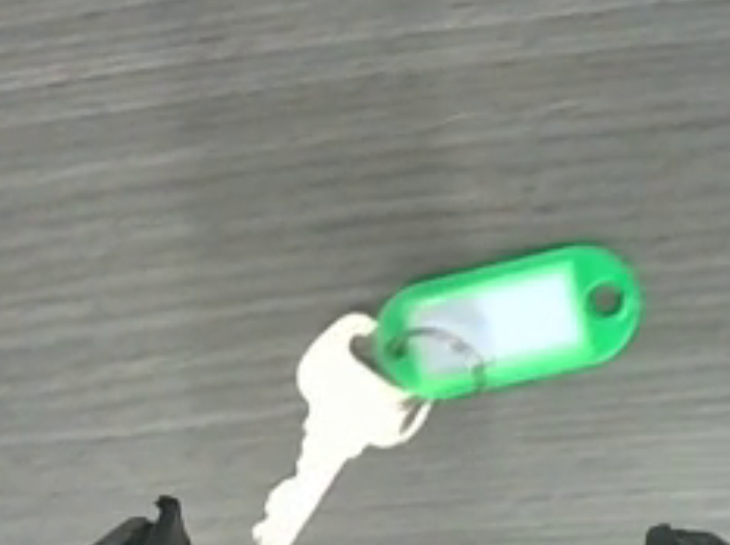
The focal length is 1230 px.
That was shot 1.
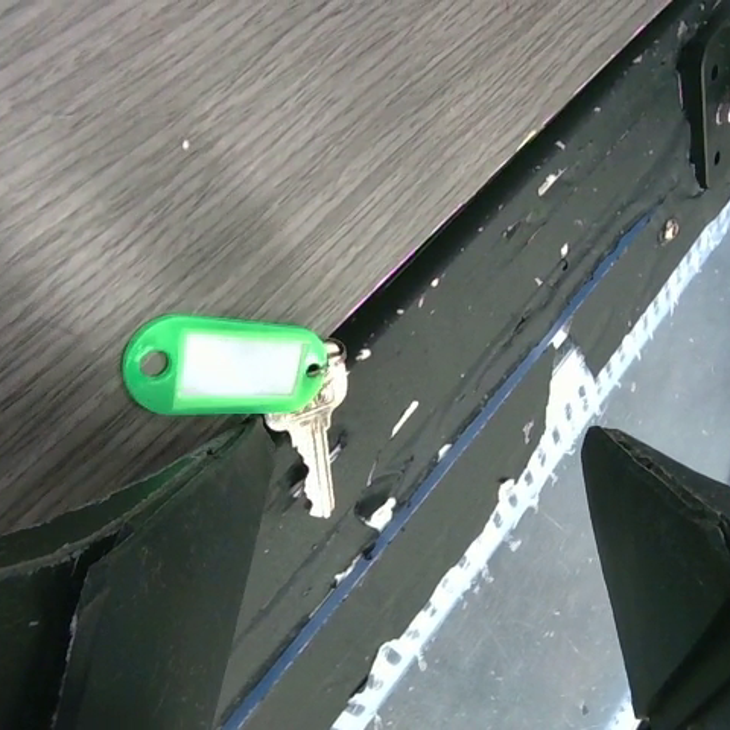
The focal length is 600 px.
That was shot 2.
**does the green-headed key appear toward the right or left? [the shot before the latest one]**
Right.

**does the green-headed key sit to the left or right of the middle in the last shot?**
Left.

